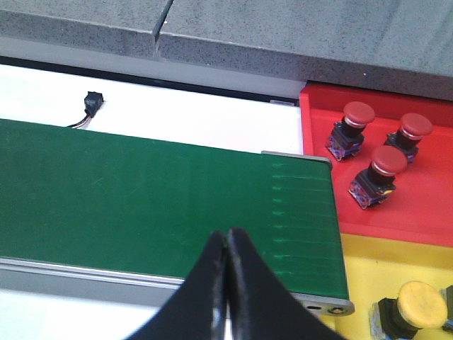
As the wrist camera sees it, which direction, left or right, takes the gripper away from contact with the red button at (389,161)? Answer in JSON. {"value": "left"}
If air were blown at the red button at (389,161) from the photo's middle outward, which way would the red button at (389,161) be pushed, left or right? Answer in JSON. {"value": "right"}
